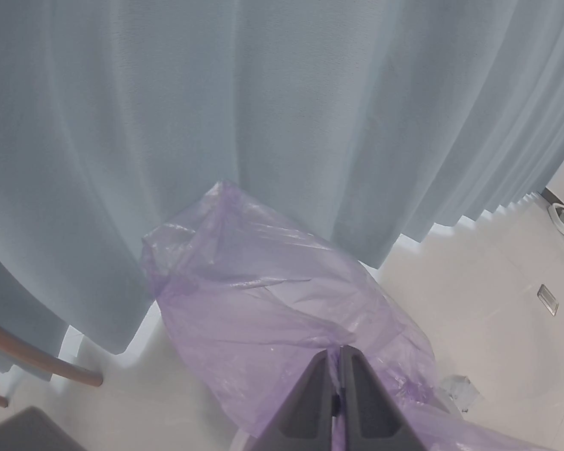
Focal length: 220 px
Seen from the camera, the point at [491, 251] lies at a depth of 23 inches.
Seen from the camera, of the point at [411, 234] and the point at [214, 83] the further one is the point at [411, 234].
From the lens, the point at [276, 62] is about 7 inches away.
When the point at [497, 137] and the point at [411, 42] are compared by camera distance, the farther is the point at [497, 137].
